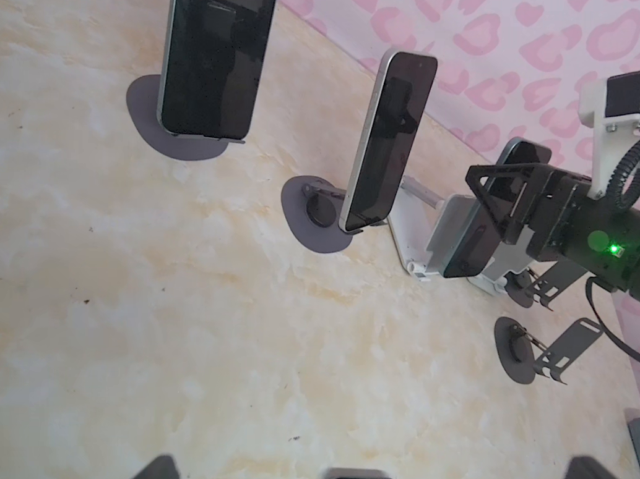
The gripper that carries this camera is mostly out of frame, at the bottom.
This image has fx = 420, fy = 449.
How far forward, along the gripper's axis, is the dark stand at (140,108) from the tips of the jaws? 29.3 centimetres
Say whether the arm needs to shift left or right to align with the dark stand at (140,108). Left
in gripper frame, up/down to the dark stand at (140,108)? Up: 2.5 centimetres
